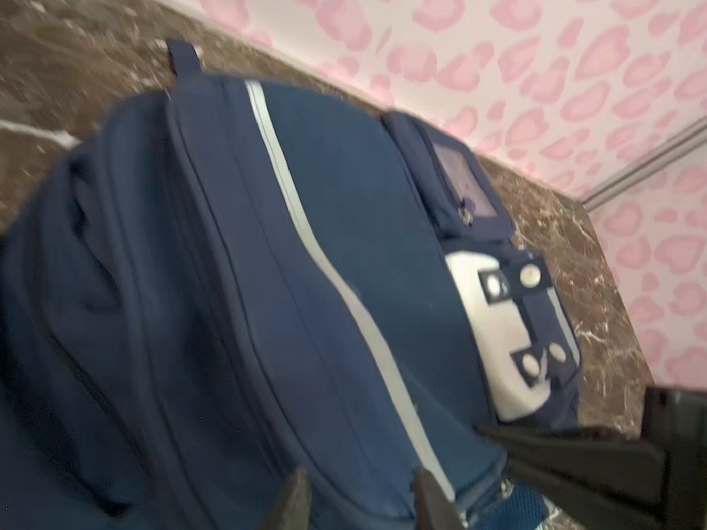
How much lateral travel brings the tool tip in line with the bag at 237,309, in centimetres? Answer: Left 4.6 centimeters
Homework: in the wrist camera image, how far above or below the gripper axis is the bag at 237,309, in centimetres? Answer: Up 2.4 centimeters
Tell me the along-axis distance from the gripper's tips to the bag at 237,309. In centimetres, please. Answer: Approximately 5.5 centimeters
